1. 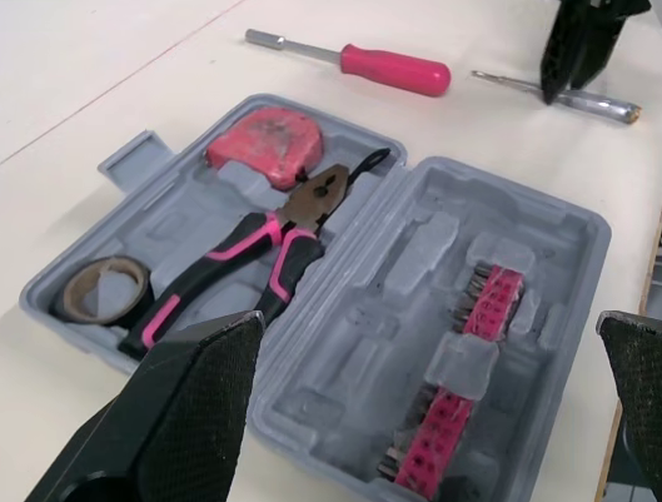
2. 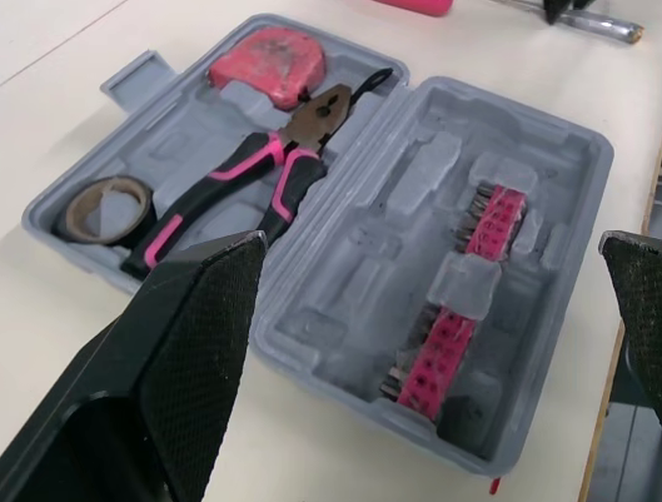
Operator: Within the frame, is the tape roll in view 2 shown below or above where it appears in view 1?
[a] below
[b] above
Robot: b
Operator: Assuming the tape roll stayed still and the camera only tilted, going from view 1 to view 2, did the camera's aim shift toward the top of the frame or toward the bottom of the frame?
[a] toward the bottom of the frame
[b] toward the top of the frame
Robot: a
